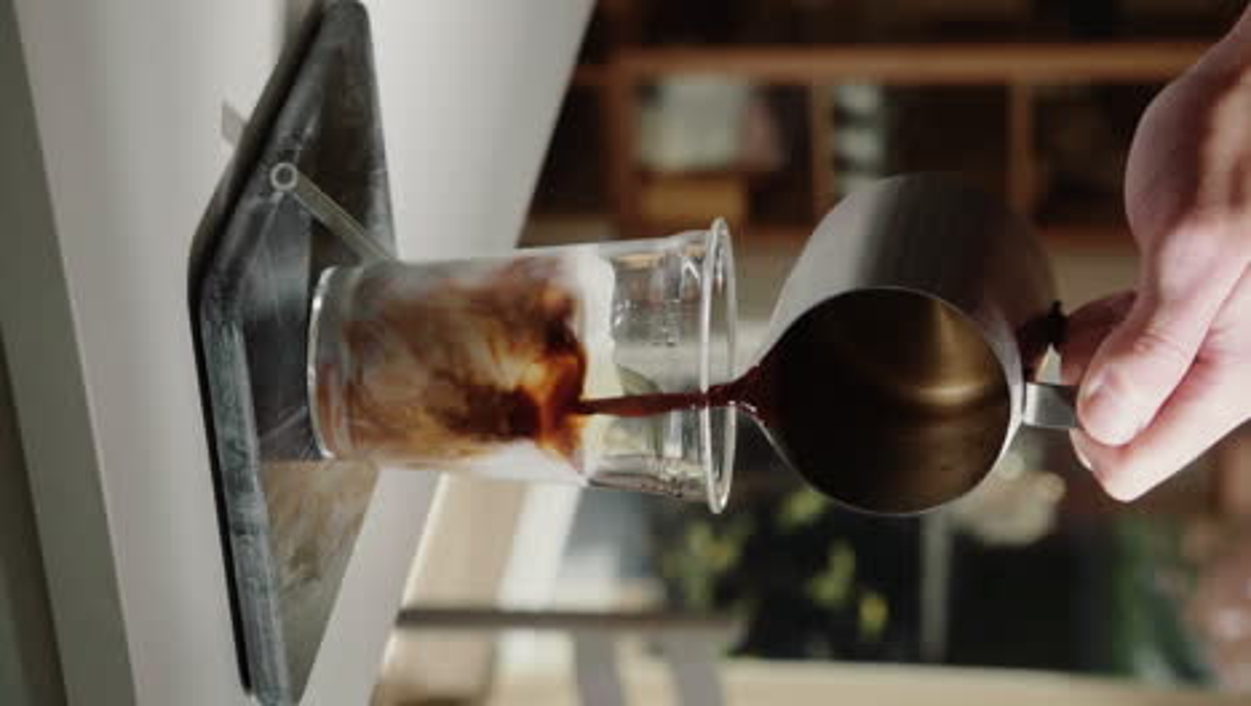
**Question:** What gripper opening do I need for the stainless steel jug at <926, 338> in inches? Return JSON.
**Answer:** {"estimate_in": 3.2}

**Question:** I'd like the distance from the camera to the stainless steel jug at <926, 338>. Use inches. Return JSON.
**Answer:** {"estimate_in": 31.4}

